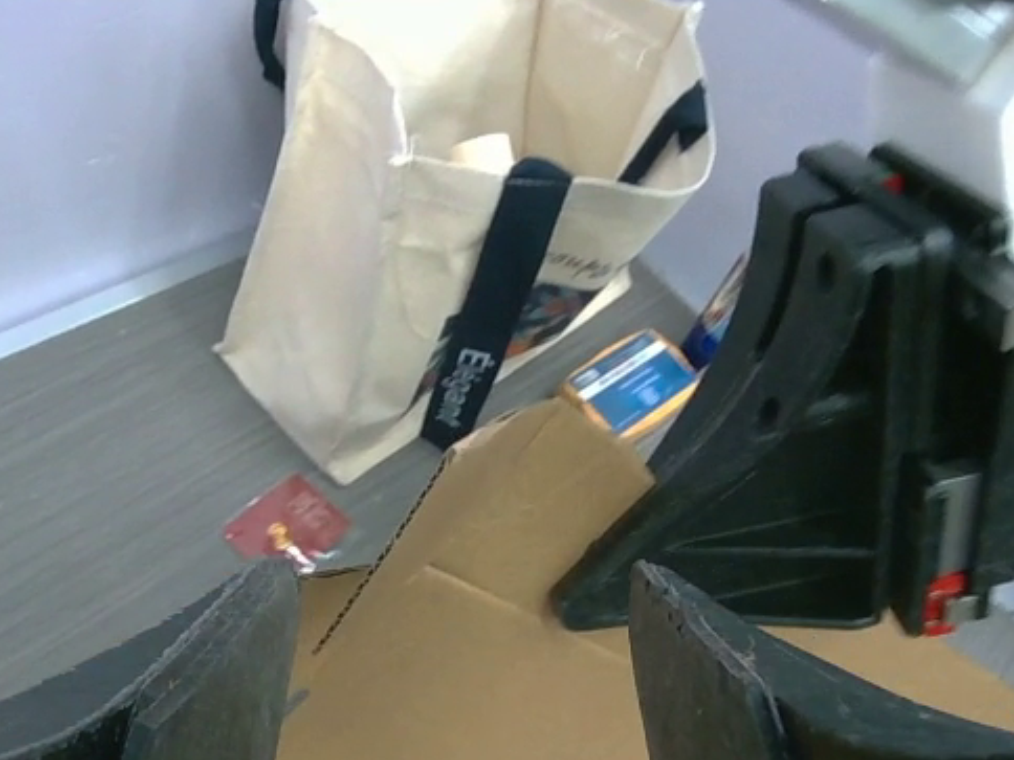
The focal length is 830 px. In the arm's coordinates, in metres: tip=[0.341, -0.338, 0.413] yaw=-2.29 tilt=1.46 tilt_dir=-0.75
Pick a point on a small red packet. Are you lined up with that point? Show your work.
Small red packet: at (294, 524)
Going straight down, the gripper lands at: (382, 741)
Offset right in the image ~ -0.039 m
Offset up in the image ~ 0.216 m
Image right, in the arm's axes = (cos(yaw), sin(yaw)) = (cos(-2.29), sin(-2.29)) = (-0.659, -0.752)
Image up, in the arm's axes = (-sin(yaw), cos(yaw)) = (0.752, -0.659)
Move = offset right * image right + offset up * image up = -0.039 * (-0.659, -0.752) + 0.216 * (0.752, -0.659) = (0.188, -0.113) m
New position = tip + move = (0.341, -0.338) + (0.188, -0.113) = (0.529, -0.451) m
Distance to move = sqrt(0.188**2 + (-0.113)**2) = 0.219 m
Lined up (within 0.02 m)? 0.219 >= 0.02, so no
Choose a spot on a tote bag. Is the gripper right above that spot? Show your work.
Tote bag: at (415, 271)
Going straight down, the gripper lands at: (382, 741)
Offset right in the image ~ 0.013 m
Offset up in the image ~ 0.276 m
Image right, in the arm's axes = (cos(yaw), sin(yaw)) = (cos(-2.29), sin(-2.29)) = (-0.659, -0.752)
Image up, in the arm's axes = (-sin(yaw), cos(yaw)) = (0.752, -0.659)
Move = offset right * image right + offset up * image up = 0.013 * (-0.659, -0.752) + 0.276 * (0.752, -0.659) = (0.199, -0.192) m
New position = tip + move = (0.341, -0.338) + (0.199, -0.192) = (0.540, -0.530) m
Distance to move = sqrt(0.199**2 + (-0.192)**2) = 0.277 m
Lined up (within 0.02 m)? 0.277 >= 0.02, so no
